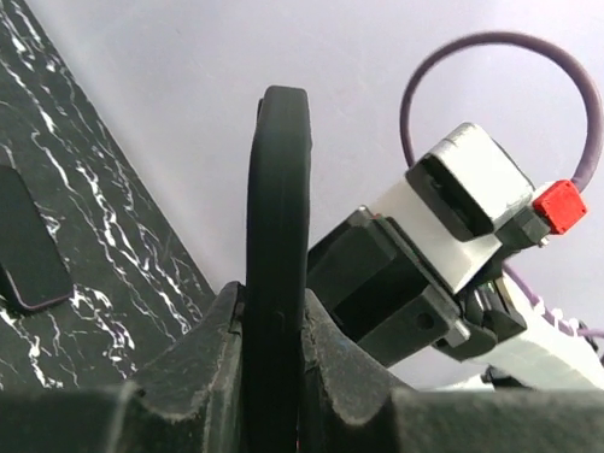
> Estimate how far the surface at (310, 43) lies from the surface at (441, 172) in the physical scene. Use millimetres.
536 mm
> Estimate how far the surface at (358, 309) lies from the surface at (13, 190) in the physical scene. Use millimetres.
419 mm
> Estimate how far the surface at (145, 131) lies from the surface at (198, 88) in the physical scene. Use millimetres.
107 mm
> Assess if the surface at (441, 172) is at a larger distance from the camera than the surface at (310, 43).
no
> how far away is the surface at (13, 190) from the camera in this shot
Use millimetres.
510 mm
